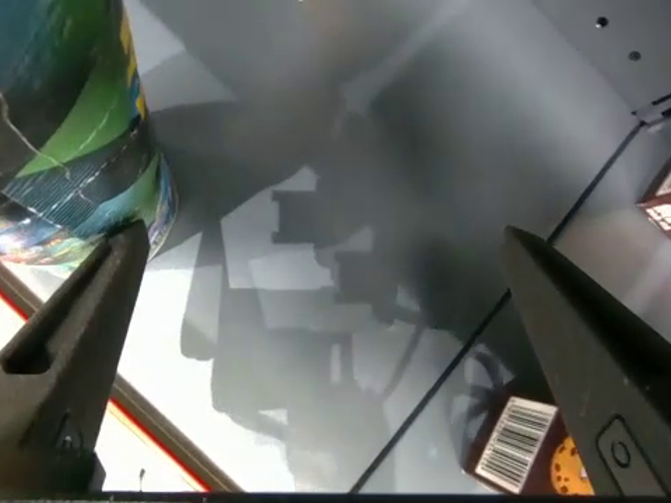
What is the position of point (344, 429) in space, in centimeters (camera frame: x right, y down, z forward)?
(0.3, 8.1, 20.8)

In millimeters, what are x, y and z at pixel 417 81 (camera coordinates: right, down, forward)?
(40, -85, 233)

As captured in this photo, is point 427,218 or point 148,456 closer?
point 148,456

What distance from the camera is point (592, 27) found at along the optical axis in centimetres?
25.0

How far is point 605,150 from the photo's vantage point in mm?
257

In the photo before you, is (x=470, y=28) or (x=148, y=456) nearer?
(x=148, y=456)

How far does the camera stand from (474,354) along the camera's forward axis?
0.738ft

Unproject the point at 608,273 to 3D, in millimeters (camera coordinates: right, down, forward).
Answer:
(138, 11, 247)

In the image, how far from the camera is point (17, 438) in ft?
0.204

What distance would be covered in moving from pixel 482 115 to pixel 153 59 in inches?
6.43

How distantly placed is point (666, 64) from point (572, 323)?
0.217 m

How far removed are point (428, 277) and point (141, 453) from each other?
0.489 ft

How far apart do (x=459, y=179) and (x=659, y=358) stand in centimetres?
15.7

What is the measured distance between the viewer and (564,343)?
9.9 cm

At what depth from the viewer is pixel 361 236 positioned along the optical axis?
217 mm

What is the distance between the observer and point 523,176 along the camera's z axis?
0.242 metres

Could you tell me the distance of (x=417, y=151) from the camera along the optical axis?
22.9 cm

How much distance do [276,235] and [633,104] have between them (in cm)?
21.2

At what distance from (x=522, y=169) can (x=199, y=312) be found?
6.87 inches

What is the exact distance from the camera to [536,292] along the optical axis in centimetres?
10.8
